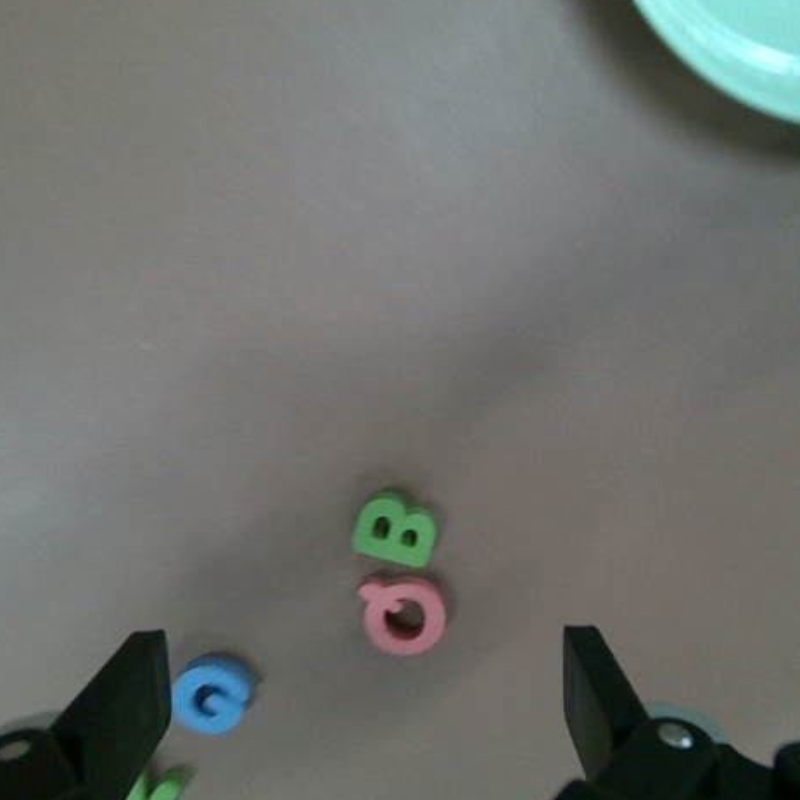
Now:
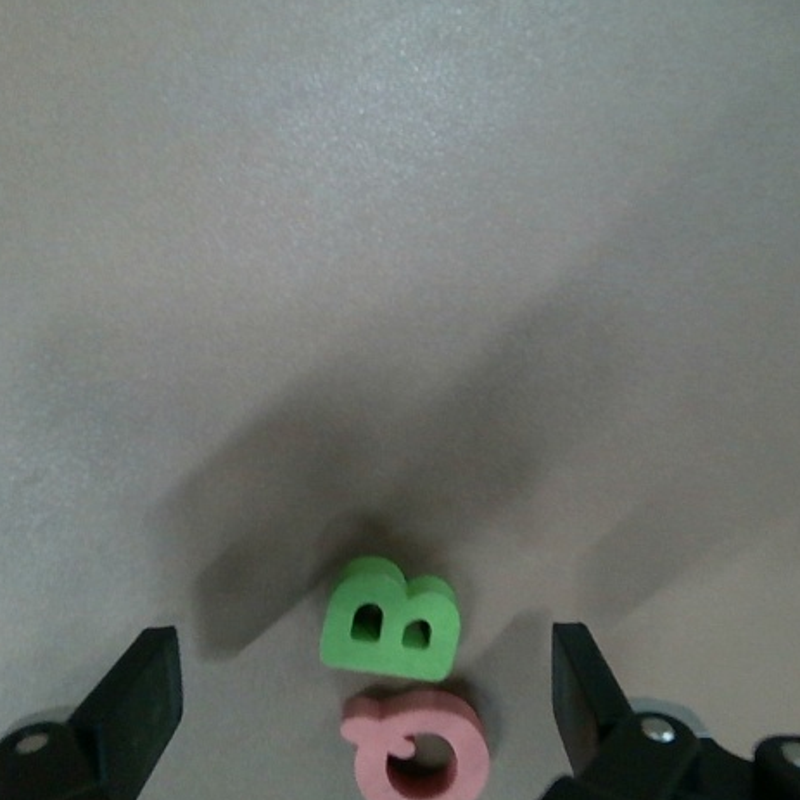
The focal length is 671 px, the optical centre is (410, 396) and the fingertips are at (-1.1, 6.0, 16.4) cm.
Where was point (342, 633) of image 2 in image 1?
[366, 533]
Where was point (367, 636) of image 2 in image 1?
[379, 536]
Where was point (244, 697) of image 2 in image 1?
[304, 567]
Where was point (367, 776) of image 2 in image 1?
[371, 622]
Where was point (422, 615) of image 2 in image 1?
[413, 527]
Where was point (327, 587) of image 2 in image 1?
[360, 507]
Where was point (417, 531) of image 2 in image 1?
[415, 479]
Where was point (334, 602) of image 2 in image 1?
[362, 514]
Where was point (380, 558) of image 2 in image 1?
[393, 493]
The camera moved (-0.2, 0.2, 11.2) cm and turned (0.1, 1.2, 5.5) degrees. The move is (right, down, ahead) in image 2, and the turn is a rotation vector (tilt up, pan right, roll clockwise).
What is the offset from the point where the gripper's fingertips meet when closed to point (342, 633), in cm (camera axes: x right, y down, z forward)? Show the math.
In image 1: (366, 533)
Lens distortion: small
Without the rotation = (366, 533) rotated by (-0.1, -1.2, -5.5) degrees = (365, 539)
Parallax in y = 539 − 633 = -94 px
Pixels from centre = 539 − 396 = 143 px
Depth = (focal length × move down − pixels from centre × move ahead) / parallax = (671 × 0.2 − 143 × 11.2) / (-94) = (134.2 − 1601.6) / (-94) = -1467.4 / (-94) = 15.6 cm
Right of the camera = (x − centre x) × depth / focal length = (342 − 410) × 15.6 / 671 = -1.6 cm
Down from the camera = (y − centre y) × depth / focal length = (633 − 396) × 15.6 / 671 = 5.5 cm
From the fingertips = (right, down, depth) − fingertips = (-1.6, 5.5, 15.6) − (-1.1, 6.0, 16.4) = (-0.5, -0.5, -0.8) cm
Would closing now pinch that exact spot? yes
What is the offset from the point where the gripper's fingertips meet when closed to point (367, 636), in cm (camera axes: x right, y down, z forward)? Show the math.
In image 1: (379, 536)
Lens distortion: small
Without the rotation = (379, 536) rotated by (-0.1, -1.2, -5.5) degrees = (379, 540)
Parallax in y = 540 − 636 = -96 px
Pixels from centre = 540 − 396 = 144 px
Depth = (focal length × move down − pixels from centre × move ahead) / parallax = (671 × 0.2 − 144 × 11.2) / (-96) = (134.2 − 1612.8) / (-96) = -1478.6 / (-96) = 15.4 cm
Right of the camera = (x − centre x) × depth / focal length = (367 − 410) × 15.4 / 671 = -1.0 cm
Down from the camera = (y − centre y) × depth / focal length = (636 − 396) × 15.4 / 671 = 5.5 cm
From the fingertips = (right, down, depth) − fingertips = (-1.0, 5.5, 15.4) − (-1.1, 6.0, 16.4) = (0.1, -0.5, -1.0) cm
Would closing now pinch that exact spot? yes
